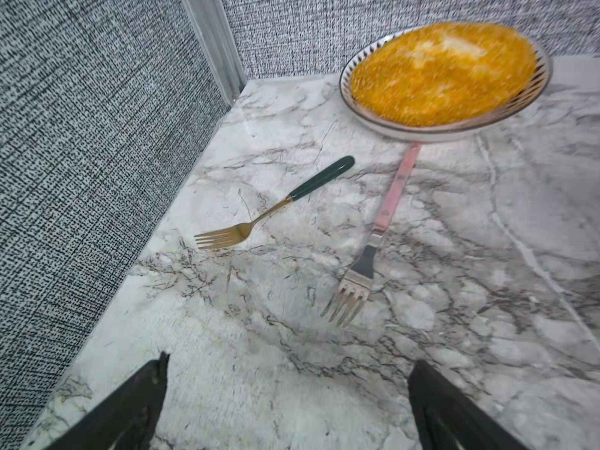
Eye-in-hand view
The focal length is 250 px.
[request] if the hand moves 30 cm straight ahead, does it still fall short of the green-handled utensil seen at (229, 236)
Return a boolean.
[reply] False
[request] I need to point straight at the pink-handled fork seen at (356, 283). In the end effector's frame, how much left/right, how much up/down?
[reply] Right by 6.2 cm, then down by 4.2 cm
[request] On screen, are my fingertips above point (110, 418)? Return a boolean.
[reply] True
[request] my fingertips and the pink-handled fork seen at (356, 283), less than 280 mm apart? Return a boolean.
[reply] True
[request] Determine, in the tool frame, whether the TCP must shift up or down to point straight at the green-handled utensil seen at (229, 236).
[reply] Down
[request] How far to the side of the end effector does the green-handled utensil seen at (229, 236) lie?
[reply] Left by 5.5 cm
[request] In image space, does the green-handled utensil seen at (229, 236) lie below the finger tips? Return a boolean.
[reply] False
